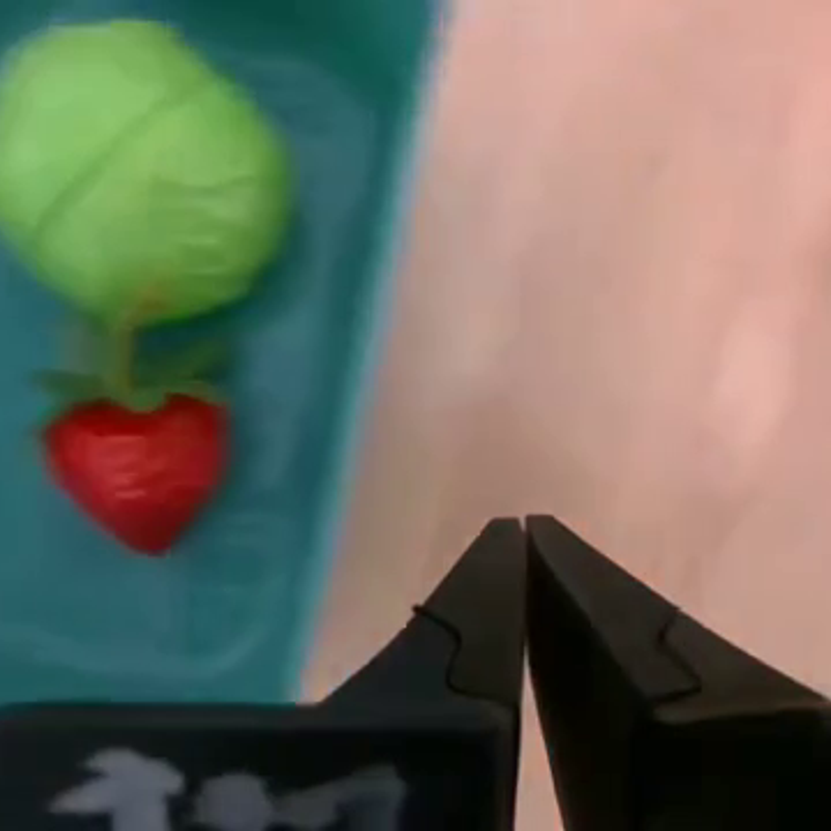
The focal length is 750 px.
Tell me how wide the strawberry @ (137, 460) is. Something like 1.2 inches.
